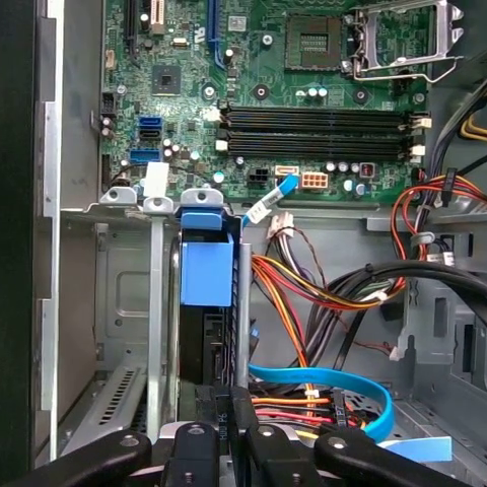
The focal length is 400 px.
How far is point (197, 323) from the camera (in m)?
0.172
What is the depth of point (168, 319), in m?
0.176
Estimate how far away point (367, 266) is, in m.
0.264
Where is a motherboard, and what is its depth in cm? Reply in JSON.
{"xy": [236, 91], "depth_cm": 30.5}
